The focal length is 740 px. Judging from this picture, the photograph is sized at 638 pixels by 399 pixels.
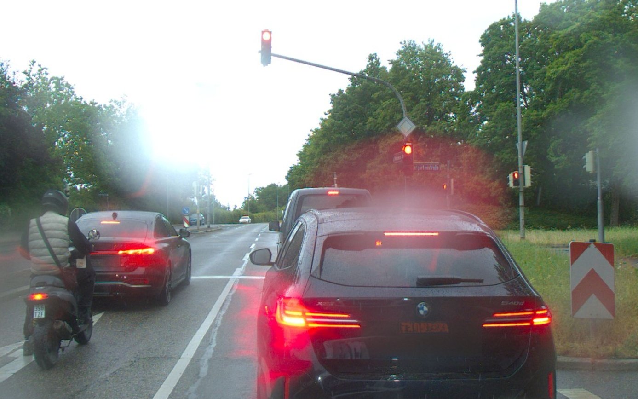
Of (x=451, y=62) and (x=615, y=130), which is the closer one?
(x=615, y=130)

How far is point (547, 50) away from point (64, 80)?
149ft

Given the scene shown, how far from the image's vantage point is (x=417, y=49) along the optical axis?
203ft

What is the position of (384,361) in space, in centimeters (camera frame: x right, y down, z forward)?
(37, 87, 417)

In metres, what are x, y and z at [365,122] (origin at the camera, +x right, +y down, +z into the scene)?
(4.20, -6.54, 66.52)

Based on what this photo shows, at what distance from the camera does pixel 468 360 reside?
4.14 meters

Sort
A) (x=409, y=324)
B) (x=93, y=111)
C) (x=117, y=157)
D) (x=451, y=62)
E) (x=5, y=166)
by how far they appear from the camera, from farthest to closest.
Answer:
1. (x=117, y=157)
2. (x=93, y=111)
3. (x=451, y=62)
4. (x=5, y=166)
5. (x=409, y=324)

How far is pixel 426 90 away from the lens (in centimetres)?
6408

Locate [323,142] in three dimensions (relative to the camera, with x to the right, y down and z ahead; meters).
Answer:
(0.39, -5.25, 72.21)

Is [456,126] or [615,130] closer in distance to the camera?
[615,130]

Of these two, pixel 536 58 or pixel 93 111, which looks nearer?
pixel 536 58

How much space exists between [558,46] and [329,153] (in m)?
29.5

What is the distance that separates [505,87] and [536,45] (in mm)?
3213

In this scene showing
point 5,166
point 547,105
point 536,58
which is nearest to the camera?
point 5,166

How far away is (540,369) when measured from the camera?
418 cm

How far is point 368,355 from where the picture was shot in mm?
4154

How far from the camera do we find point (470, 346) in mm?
4127

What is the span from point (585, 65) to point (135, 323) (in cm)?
3743

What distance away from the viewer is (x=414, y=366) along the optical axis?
4140 millimetres

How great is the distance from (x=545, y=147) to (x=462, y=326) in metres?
50.4

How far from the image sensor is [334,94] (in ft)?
240

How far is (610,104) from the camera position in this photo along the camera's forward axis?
1977 cm

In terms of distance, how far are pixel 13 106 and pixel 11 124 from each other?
239cm
